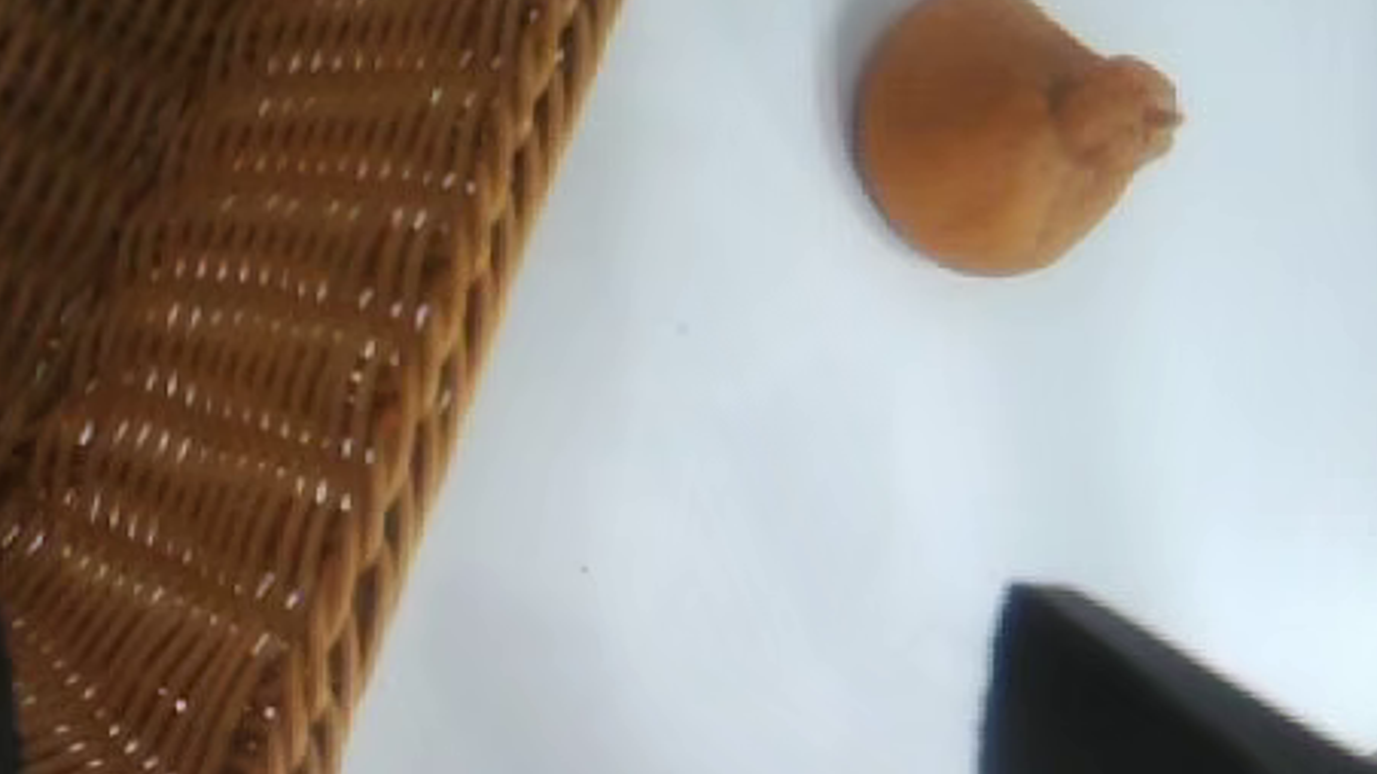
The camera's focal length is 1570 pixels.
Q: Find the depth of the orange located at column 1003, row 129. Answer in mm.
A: 421mm
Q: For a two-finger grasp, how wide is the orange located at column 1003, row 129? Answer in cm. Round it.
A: 8cm
